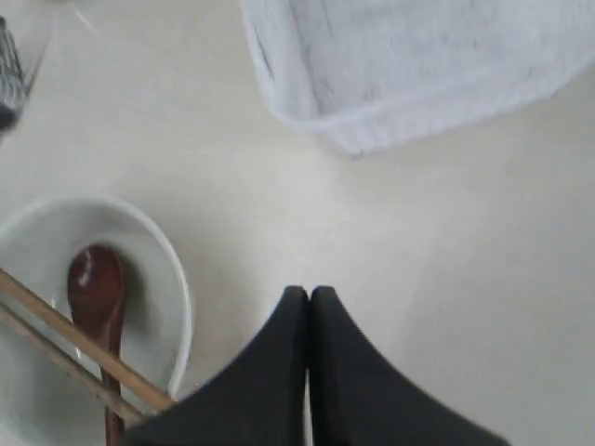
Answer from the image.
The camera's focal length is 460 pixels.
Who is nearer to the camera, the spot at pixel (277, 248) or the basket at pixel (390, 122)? the basket at pixel (390, 122)
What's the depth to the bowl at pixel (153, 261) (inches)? 10.6 in
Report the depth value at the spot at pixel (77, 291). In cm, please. 26.0 cm
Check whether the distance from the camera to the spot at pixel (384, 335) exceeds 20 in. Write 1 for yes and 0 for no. 0
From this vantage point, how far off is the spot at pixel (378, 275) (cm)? 24.8 cm
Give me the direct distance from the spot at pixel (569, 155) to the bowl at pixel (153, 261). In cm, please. 23.0 cm
